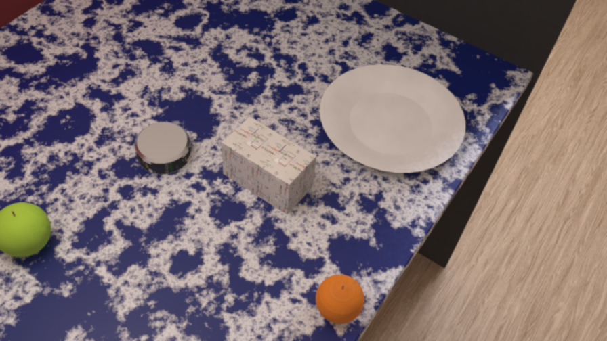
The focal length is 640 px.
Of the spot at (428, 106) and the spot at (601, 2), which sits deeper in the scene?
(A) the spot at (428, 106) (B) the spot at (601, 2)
B
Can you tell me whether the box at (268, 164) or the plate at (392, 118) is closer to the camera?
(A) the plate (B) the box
B
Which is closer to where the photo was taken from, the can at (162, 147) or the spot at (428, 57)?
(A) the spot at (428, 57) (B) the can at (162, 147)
B
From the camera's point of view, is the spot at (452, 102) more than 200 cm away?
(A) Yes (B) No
B
